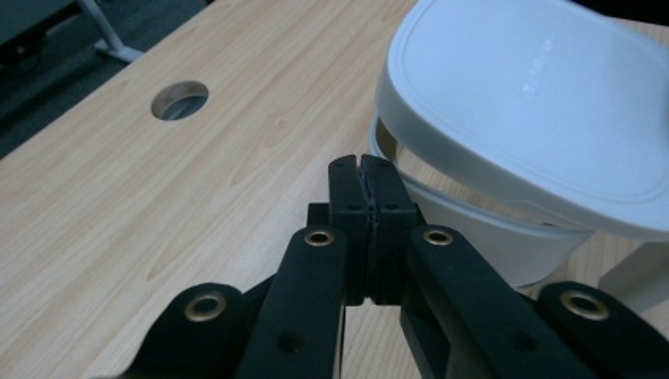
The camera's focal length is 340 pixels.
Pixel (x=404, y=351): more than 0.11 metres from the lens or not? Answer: Yes
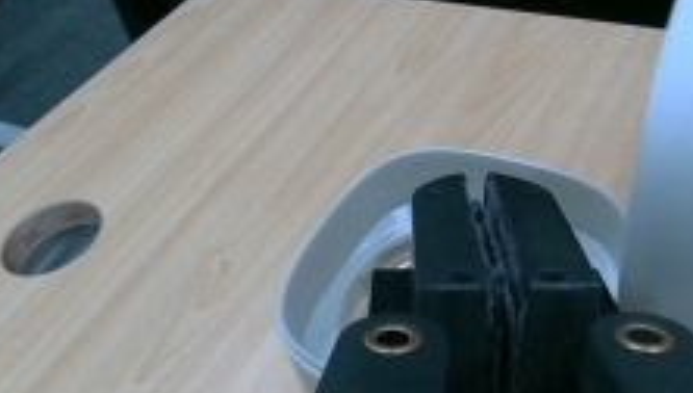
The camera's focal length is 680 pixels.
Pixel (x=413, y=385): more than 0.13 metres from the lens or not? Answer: No
